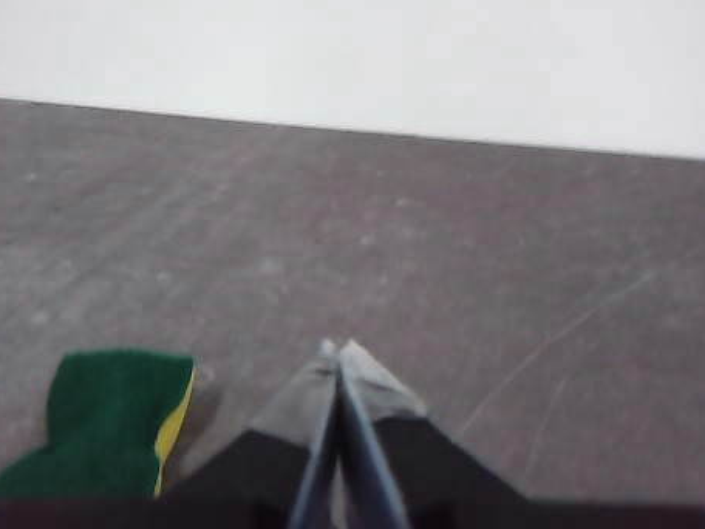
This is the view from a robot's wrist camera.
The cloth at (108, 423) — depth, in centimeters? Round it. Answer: 32 centimeters
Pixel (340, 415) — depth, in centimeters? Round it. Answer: 12 centimeters
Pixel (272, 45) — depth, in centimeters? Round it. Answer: 78 centimeters
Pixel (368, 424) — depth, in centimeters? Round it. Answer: 10 centimeters
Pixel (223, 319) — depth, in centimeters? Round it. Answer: 45 centimeters
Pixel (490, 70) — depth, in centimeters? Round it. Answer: 75 centimeters
